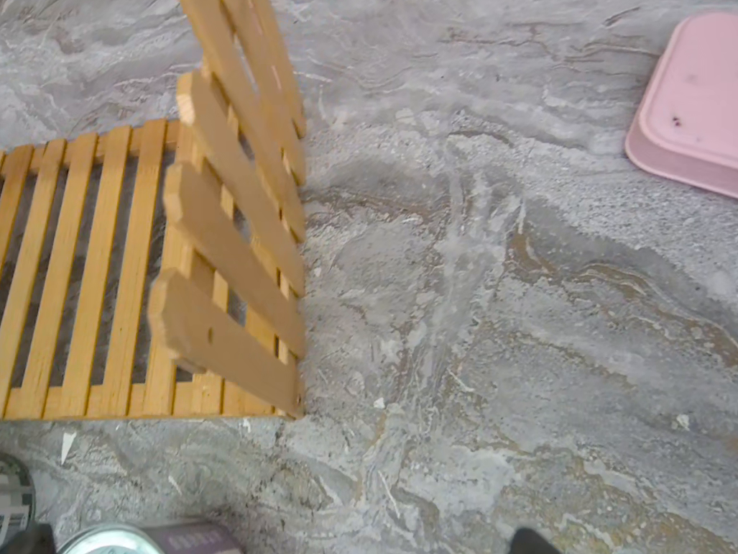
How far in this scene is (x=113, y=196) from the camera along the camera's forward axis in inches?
13.01

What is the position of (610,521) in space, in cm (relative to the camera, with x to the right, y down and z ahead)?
(11.0, 10.8, 25.3)

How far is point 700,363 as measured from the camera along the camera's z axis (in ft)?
0.905

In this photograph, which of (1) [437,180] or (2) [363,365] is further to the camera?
(1) [437,180]

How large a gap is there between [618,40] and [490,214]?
0.142m

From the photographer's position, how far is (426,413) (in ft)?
0.909

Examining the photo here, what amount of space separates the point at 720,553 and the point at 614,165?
0.625ft

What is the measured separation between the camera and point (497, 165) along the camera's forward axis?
0.328m

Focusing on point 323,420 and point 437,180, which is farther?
point 437,180

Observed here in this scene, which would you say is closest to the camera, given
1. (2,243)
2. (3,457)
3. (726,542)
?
(726,542)

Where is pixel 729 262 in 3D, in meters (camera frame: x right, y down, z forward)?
(0.183, -0.007, 0.292)

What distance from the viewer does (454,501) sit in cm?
26.0

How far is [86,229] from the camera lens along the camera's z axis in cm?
34.4

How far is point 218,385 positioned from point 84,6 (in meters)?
0.420

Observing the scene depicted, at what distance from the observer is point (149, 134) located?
34.8 centimetres

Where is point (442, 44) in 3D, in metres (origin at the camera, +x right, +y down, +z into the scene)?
(0.049, -0.158, 0.369)

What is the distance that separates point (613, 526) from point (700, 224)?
15.7 cm

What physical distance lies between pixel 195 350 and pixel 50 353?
21.4 cm

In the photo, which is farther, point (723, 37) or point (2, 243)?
point (2, 243)

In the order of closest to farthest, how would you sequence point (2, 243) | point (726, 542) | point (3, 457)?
point (726, 542) → point (3, 457) → point (2, 243)

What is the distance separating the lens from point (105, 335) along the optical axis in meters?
0.310

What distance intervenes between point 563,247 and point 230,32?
0.214 m

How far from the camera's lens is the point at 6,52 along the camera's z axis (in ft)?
1.461
